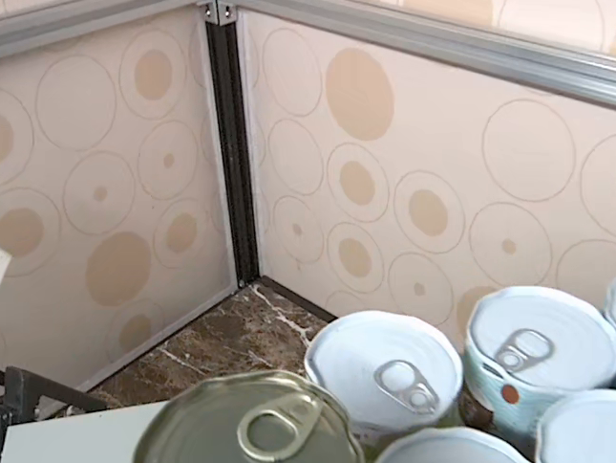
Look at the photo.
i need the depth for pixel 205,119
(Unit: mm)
Estimated at 952 mm.
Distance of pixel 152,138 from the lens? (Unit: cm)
Estimated at 89.5 cm.
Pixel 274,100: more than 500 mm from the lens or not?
Yes
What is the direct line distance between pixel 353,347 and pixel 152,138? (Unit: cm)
64.8 cm or so.
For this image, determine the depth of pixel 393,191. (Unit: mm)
828 mm.
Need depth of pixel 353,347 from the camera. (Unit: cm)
31.3 cm.
